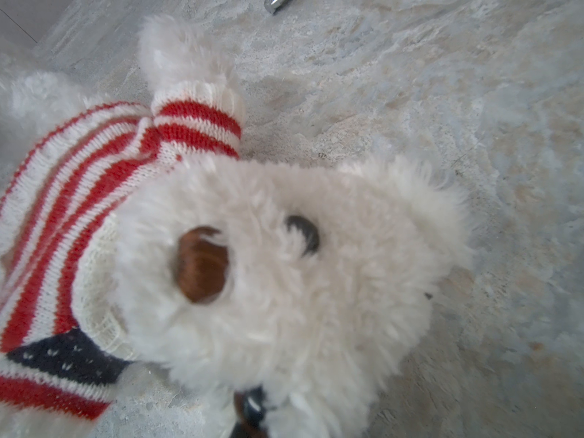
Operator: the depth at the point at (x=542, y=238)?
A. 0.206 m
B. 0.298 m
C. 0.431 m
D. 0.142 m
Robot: D
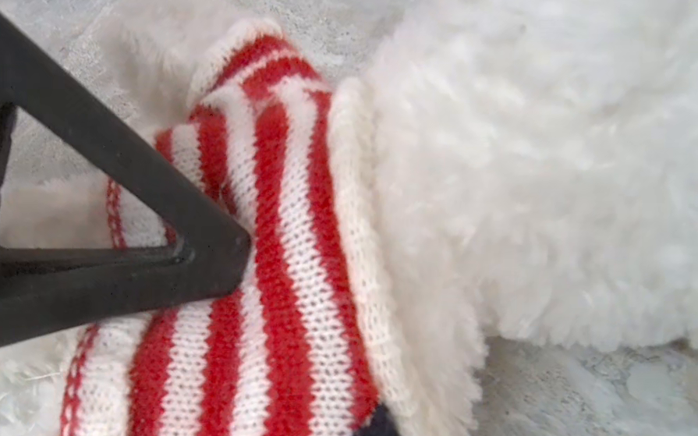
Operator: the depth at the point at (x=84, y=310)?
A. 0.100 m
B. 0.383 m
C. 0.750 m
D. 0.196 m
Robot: A
